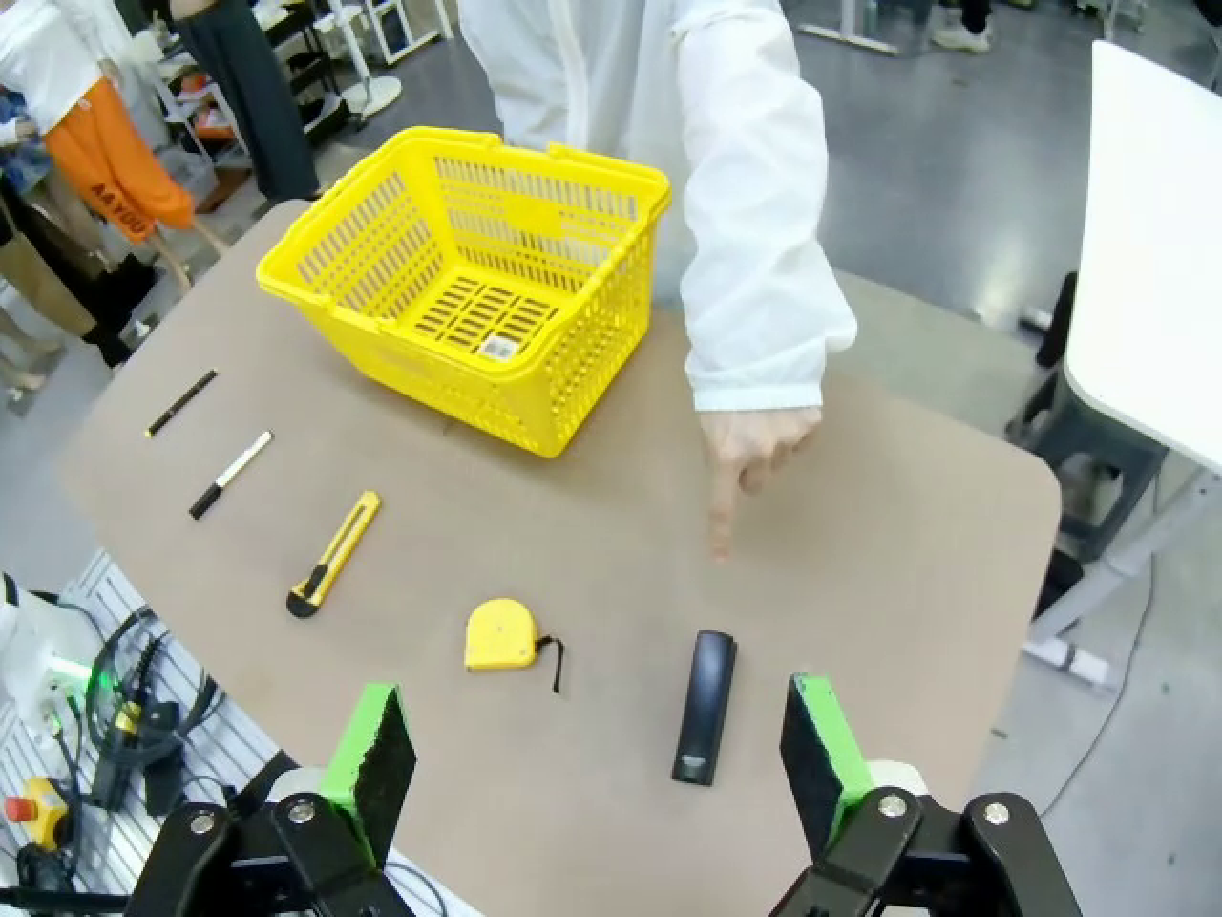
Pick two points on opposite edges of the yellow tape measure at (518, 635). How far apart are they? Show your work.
Real size: about 5.6 cm
Opposite edges: (510, 669), (526, 606)
Apparent size = sqrt((526 - 510)^2 + (669 - 606)^2) = 65 px
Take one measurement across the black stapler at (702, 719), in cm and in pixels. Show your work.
Real size: about 11.9 cm
Opposite edges: (691, 784), (718, 633)
Apparent size = sqrt((718 - 691)^2 + (784 - 633)^2) = 153 px
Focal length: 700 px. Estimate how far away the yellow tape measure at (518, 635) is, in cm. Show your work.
Distance from the camera = focal length * real size / apparent size = 700 * 5.6 / 65 = 60.3 cm
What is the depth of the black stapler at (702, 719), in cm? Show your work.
Distance from the camera = focal length * real size / apparent size = 700 * 11.9 / 153 = 54.4 cm
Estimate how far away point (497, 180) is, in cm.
64.9
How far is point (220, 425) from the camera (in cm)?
78.9
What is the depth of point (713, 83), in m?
0.456
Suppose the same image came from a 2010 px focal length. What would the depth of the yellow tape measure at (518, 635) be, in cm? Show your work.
Distance from the camera = focal length * real size / apparent size = 2010 * 5.6 / 65 = 173.2 cm
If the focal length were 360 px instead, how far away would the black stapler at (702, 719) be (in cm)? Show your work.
Distance from the camera = focal length * real size / apparent size = 360 * 11.9 / 153 = 28.0 cm
